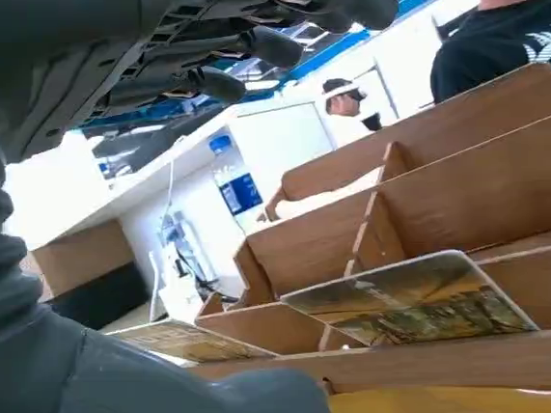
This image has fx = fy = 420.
larger camera distance the point at column 276, row 247 or the point at column 549, row 126: point at column 276, row 247
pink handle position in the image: Pink handle not visible
the box at column 486, row 174 z-depth (inches): 8.6
the point at column 409, row 242 distance from viewpoint (inches): 9.7
